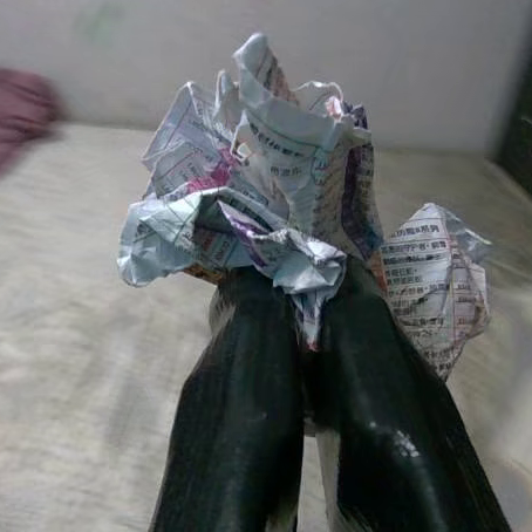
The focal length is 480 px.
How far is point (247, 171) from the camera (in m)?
0.087
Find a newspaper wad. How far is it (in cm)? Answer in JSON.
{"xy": [260, 163], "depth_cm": 8.4}
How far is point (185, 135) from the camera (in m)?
0.095
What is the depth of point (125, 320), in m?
0.690
